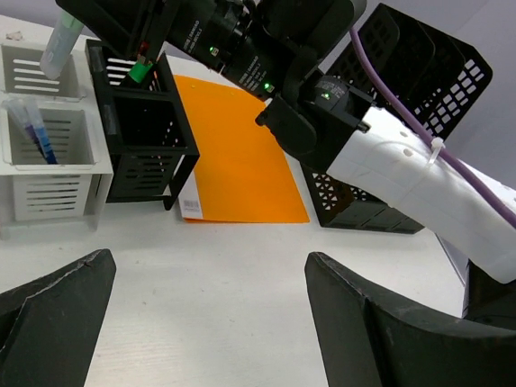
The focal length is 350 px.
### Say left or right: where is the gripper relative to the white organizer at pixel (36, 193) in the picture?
right

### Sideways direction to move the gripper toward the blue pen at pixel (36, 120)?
left

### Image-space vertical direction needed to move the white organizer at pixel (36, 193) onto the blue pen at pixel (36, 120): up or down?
up

